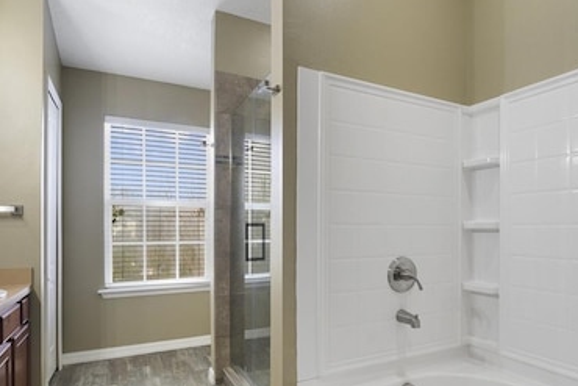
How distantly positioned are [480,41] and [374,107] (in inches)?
30.2

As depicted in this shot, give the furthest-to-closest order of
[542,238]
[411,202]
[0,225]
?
[0,225]
[411,202]
[542,238]

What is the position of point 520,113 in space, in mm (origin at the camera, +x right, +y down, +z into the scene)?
(1133, -386, 1809)

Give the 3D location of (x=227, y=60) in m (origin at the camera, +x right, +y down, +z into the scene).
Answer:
(-0.42, -0.98, 3.31)

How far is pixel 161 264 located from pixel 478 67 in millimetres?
3478

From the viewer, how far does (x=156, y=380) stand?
10.6ft

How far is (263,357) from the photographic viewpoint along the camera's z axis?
7.52 feet

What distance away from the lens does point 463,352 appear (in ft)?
6.55

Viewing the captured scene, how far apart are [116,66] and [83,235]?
5.20 feet

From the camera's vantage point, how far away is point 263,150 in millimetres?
2552

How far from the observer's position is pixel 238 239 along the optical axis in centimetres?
302

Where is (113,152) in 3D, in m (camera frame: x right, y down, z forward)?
(-1.62, -0.34, 4.28)

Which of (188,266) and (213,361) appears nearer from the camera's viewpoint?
(213,361)

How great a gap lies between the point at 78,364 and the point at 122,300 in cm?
63

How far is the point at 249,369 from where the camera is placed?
262 centimetres

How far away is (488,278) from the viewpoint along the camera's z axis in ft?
6.39

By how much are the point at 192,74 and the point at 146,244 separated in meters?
1.74

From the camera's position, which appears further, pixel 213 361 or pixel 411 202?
pixel 213 361

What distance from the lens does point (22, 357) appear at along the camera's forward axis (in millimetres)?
2659

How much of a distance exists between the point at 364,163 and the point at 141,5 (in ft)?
7.29

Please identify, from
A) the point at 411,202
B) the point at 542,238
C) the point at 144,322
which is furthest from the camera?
the point at 144,322

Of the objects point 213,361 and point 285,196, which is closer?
point 285,196

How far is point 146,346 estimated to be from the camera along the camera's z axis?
3996 mm
